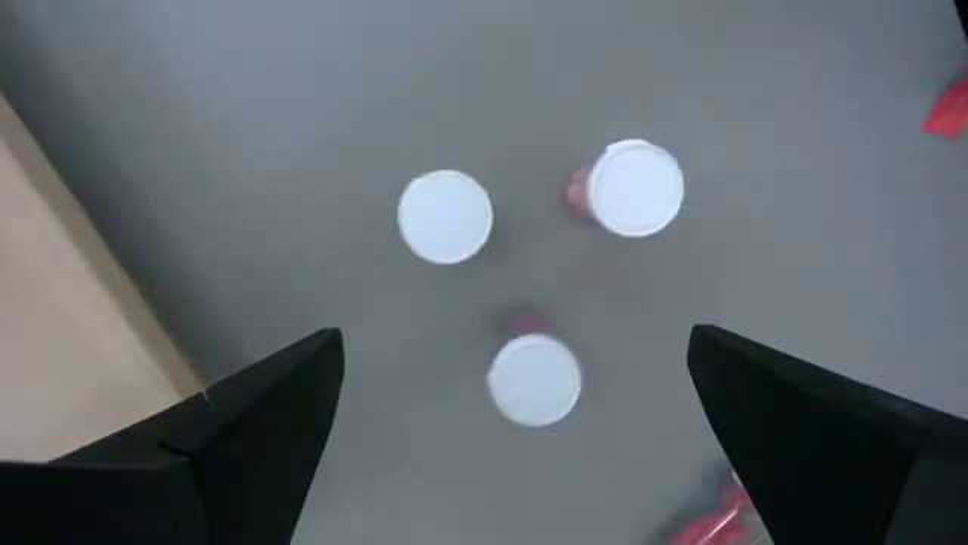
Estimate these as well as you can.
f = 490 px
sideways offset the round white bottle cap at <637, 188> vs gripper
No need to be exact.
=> 3 cm right
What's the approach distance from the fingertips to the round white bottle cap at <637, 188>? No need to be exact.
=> 4 cm
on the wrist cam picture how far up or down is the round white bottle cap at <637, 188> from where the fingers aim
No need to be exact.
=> 3 cm up
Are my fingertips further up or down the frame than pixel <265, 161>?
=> down
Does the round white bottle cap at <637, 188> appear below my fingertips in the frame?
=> no
